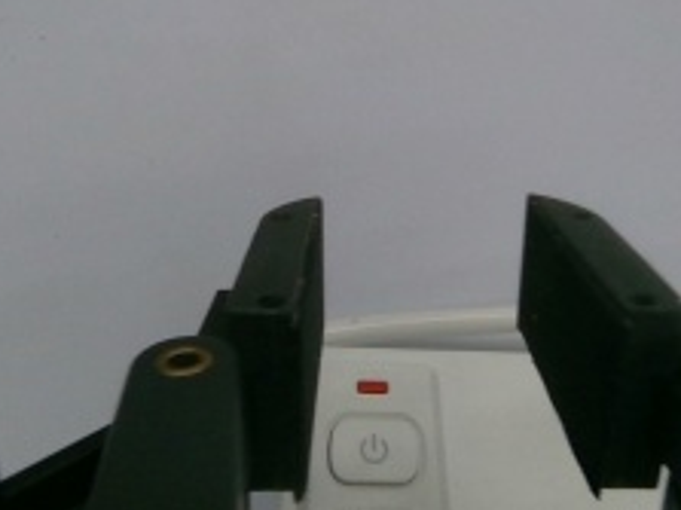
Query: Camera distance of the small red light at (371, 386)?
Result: Around 14.6 cm.
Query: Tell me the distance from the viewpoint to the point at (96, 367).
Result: It's about 17.3 cm away.
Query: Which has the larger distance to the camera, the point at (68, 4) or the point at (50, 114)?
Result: The point at (68, 4) lies farther out.
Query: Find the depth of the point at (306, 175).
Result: The camera is 21.7 cm from the point at (306, 175).
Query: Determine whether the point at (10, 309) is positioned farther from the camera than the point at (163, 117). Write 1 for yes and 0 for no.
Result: 0
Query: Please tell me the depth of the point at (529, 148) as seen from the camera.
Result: Its depth is about 23.2 cm.
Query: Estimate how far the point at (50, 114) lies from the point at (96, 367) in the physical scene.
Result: It's about 10.1 cm.
